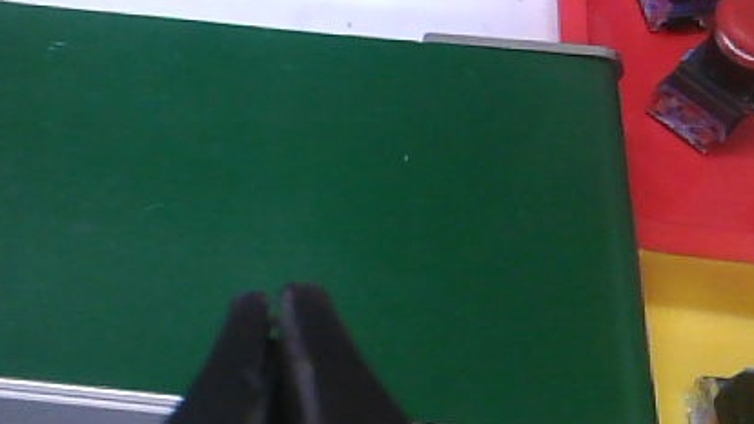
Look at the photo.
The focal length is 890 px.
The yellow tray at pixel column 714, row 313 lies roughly 0.312 meters from the fingertips.
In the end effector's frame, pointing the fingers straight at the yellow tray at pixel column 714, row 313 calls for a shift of 0.175 meters to the right and 0.134 meters down.
